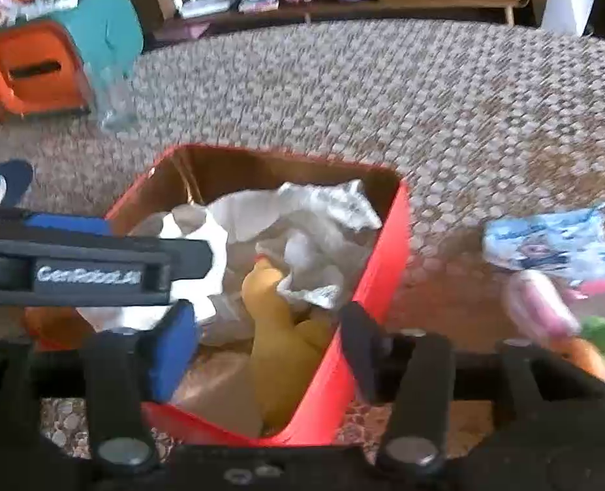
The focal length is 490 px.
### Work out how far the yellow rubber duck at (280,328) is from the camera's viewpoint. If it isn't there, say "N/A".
Approximately 0.258 metres.

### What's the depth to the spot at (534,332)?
Approximately 0.179 metres.

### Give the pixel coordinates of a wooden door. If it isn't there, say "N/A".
N/A

